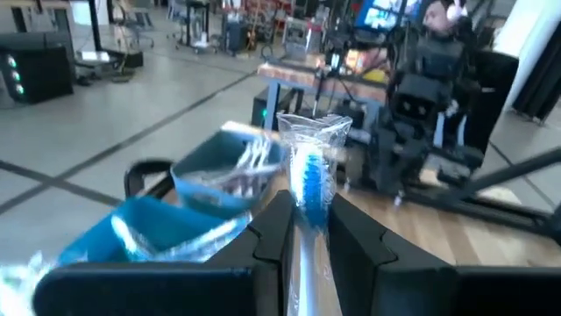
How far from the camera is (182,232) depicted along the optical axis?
38.2cm

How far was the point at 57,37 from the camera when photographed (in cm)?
280.8

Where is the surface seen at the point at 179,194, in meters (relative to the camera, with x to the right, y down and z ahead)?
(-0.151, 0.049, 0.414)

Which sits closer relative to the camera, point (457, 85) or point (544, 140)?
point (457, 85)

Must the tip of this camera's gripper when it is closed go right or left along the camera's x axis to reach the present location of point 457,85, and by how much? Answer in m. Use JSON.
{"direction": "right", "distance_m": 0.221}

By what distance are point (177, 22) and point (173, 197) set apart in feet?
18.94

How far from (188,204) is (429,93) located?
1.176 feet

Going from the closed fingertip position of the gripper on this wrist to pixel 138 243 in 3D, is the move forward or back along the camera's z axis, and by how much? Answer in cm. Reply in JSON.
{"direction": "forward", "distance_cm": 21.8}

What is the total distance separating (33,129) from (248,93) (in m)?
2.30

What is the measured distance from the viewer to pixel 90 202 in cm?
161.9

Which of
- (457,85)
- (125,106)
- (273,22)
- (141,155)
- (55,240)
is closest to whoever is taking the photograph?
(457,85)

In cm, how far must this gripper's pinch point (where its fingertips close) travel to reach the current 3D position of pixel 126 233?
30.0

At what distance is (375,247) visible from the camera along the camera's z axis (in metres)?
0.07

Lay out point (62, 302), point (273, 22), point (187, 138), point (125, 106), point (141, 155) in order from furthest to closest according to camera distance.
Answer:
point (273, 22), point (125, 106), point (187, 138), point (141, 155), point (62, 302)

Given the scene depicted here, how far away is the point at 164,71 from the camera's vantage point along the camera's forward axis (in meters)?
4.11

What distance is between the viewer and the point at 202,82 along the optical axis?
394.4 centimetres

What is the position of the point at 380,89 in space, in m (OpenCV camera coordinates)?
(0.501, -0.366, 1.442)

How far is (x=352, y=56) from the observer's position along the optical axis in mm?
1543

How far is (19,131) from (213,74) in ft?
8.74

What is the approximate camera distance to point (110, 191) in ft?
5.64

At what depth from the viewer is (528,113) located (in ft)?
13.85

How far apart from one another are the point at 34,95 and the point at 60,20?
2.895ft

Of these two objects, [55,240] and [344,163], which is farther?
[55,240]

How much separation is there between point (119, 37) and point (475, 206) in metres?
5.05

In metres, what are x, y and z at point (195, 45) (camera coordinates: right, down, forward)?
(-1.627, -2.155, 5.266)

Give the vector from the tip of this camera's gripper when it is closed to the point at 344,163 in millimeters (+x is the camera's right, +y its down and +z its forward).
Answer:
(131, -13, 543)

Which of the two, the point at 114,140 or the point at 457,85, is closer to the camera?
the point at 457,85
